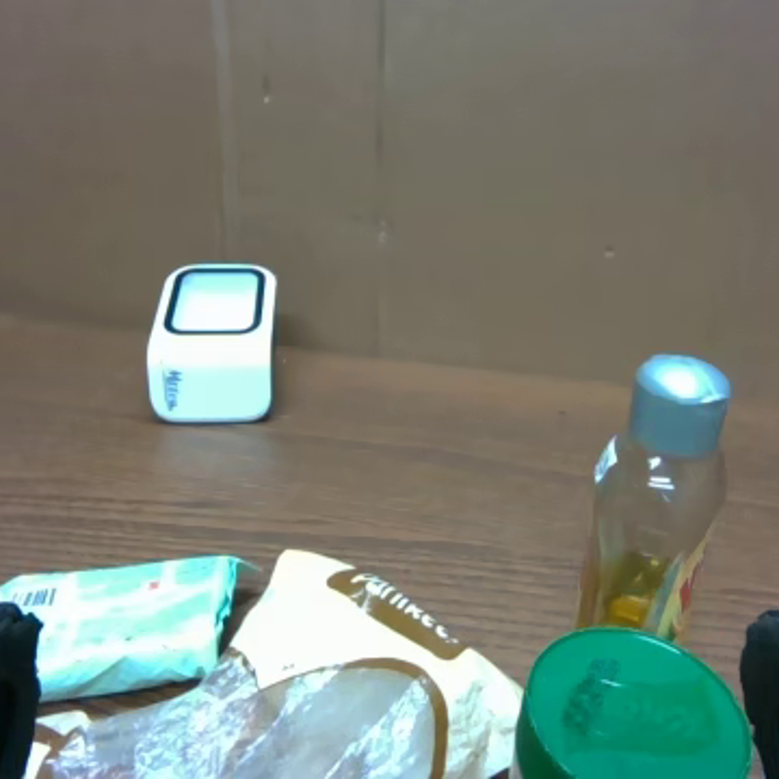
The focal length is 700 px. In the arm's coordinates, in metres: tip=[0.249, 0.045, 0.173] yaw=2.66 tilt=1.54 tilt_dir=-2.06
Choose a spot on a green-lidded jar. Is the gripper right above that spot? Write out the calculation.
Green-lidded jar: pixel (632, 713)
Spot straight below the gripper: below the picture
Gap right in the picture ≈ 0.070 m
Gap up in the picture ≈ 0.073 m
Picture right, in the arm's axes = (cos(yaw), sin(yaw)) = (cos(2.66), sin(2.66)) = (-0.886, 0.463)
Picture up, in the arm's axes = (-sin(yaw), cos(yaw)) = (-0.463, -0.886)
Move = gap right * picture right + gap up * picture up = 0.070 * (-0.886, 0.463) + 0.073 * (-0.463, -0.886) = (-0.096, -0.032) m
Target = tip + move = (0.249, 0.045) + (-0.096, -0.032) = (0.153, 0.013) m
Distance to move = sqrt((-0.096)^2 + (-0.032)^2) = 0.101 m
Lined up (within 0.02 m)? 0.101 >= 0.02, so no
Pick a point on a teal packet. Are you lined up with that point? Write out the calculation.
Teal packet: pixel (133, 617)
Spot straight below the gripper: below the picture
Gap right in the picture ≈ -0.117 m
Gap up in the picture ≈ 0.165 m
Picture right, in the arm's axes = (cos(yaw), sin(yaw)) = (cos(2.66), sin(2.66)) = (-0.886, 0.463)
Picture up, in the arm's axes = (-sin(yaw), cos(yaw)) = (-0.463, -0.886)
Move = gap right * picture right + gap up * picture up = -0.117 * (-0.886, 0.463) + 0.165 * (-0.463, -0.886) = (0.027, -0.200) m
Target = tip + move = (0.249, 0.045) + (0.027, -0.200) = (0.276, -0.155) m
Distance to move = sqrt(0.027^2 + (-0.200)^2) = 0.202 m
Lined up (within 0.02 m)? 0.202 >= 0.02, so no
